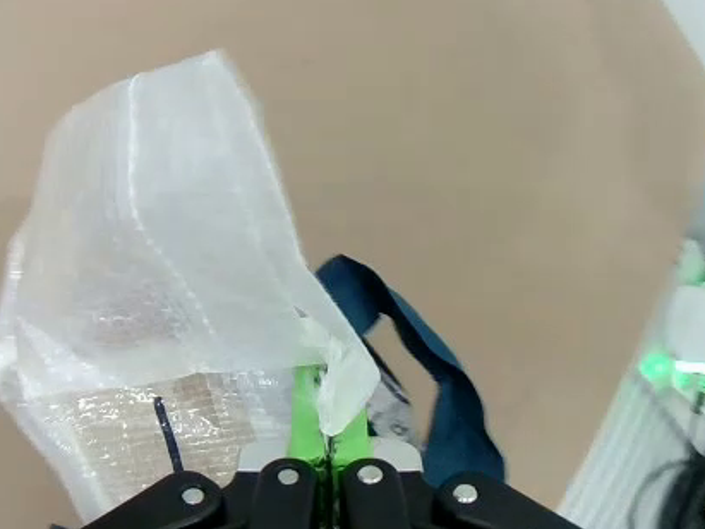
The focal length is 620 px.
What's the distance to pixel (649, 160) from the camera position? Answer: 57.6 cm
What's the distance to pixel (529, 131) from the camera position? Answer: 49.6 cm
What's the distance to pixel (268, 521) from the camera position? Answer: 9.2 cm
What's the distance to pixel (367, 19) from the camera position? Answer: 43.1 cm
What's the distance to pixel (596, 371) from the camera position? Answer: 50.3 cm
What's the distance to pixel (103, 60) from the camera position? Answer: 33.5 cm
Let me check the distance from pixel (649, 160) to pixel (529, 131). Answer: 17.4 cm
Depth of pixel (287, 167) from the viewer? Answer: 38.6 cm
